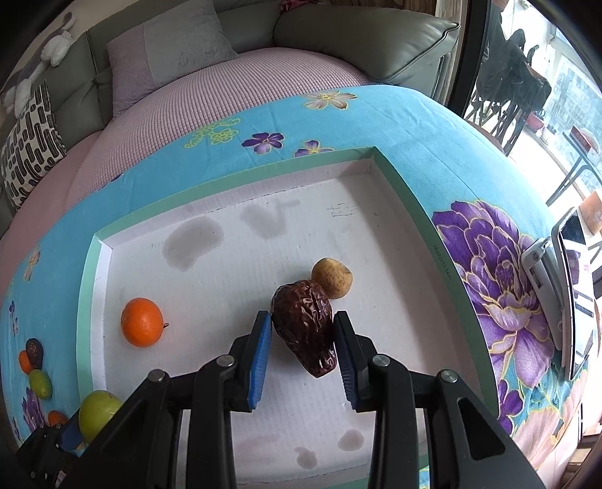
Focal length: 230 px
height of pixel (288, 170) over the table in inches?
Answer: 0.7
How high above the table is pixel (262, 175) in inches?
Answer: 0.8
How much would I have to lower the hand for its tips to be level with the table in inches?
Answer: 0.6
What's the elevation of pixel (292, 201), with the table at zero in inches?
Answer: 0.0
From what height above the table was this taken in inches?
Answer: 5.8
